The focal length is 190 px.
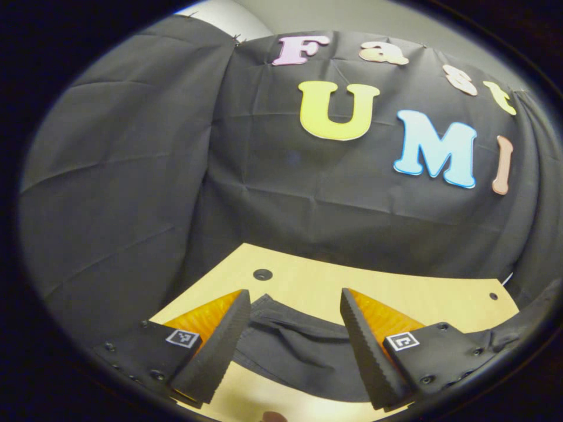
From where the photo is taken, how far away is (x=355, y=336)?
81 millimetres

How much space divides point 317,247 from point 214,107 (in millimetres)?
1096

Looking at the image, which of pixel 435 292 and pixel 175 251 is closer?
pixel 435 292

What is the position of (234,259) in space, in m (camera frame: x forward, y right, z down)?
(0.621, -0.165, 0.192)

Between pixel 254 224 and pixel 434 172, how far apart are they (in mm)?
906

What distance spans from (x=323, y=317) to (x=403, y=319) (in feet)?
1.243

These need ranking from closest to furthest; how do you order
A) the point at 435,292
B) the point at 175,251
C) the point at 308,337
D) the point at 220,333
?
the point at 220,333, the point at 308,337, the point at 435,292, the point at 175,251

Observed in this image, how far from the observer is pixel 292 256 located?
0.675m

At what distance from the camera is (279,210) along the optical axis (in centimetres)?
90.4

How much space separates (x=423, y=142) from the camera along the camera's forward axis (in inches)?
20.79

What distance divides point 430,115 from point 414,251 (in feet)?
2.192

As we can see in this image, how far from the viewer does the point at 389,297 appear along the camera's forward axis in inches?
17.55

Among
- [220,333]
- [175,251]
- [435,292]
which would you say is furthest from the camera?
[175,251]

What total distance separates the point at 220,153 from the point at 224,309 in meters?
1.046

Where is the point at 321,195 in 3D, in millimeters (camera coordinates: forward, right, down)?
(789, 169, -76)

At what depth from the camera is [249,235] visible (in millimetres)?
1039

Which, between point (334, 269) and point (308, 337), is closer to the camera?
point (308, 337)

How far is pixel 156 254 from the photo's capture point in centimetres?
88.0

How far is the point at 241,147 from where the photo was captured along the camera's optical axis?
0.919 meters

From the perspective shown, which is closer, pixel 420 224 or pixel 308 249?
pixel 420 224

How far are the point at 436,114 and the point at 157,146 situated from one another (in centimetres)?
124.9

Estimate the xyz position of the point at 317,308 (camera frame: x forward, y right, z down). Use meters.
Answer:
(0.413, 0.088, 0.284)

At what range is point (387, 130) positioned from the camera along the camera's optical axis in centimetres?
58.9
